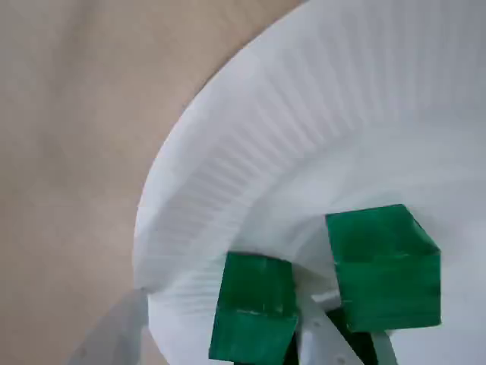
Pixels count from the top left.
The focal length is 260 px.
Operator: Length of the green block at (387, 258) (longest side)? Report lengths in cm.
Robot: approx. 2.9cm
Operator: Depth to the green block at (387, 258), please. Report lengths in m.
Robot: approx. 0.054m
